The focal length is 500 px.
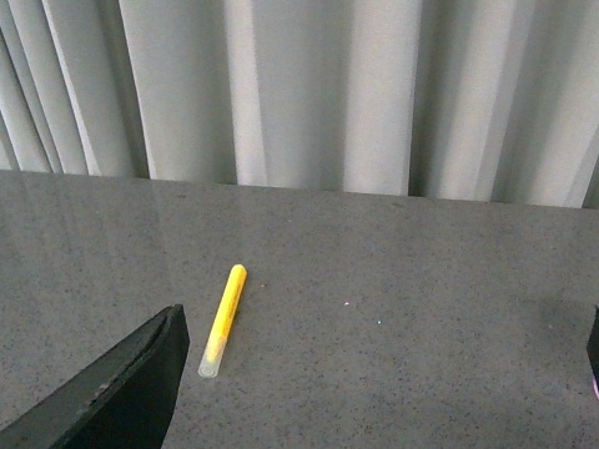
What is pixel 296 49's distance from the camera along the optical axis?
58.6 centimetres

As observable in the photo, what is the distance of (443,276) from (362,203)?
0.573 ft

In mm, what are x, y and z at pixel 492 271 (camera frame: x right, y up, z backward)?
(209, -51, -525)

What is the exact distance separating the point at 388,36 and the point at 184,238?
1.073 feet

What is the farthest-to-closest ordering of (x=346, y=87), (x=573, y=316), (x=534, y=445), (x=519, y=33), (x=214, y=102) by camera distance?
1. (x=214, y=102)
2. (x=346, y=87)
3. (x=519, y=33)
4. (x=573, y=316)
5. (x=534, y=445)

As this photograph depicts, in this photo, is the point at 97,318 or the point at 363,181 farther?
the point at 363,181

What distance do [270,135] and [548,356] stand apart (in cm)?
40.6

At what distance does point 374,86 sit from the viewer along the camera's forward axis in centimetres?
59.2

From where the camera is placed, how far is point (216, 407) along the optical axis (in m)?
0.38

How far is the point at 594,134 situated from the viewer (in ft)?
1.94

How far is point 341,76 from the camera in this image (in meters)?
0.61

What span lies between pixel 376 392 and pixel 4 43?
0.58 m

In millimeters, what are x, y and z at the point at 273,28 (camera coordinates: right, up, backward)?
(-28, 222, -563)

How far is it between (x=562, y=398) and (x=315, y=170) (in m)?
0.42

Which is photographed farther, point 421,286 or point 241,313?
point 421,286

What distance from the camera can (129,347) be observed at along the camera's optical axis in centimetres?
8.6

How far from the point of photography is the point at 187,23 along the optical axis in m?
0.59

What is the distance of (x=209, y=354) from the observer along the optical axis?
16.64 inches

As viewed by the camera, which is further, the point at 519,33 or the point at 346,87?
the point at 346,87

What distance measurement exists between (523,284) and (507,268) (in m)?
0.03

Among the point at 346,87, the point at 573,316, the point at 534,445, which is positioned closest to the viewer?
the point at 534,445

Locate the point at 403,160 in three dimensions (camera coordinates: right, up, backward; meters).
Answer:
(0.137, 0.084, -0.645)

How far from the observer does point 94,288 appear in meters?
0.51
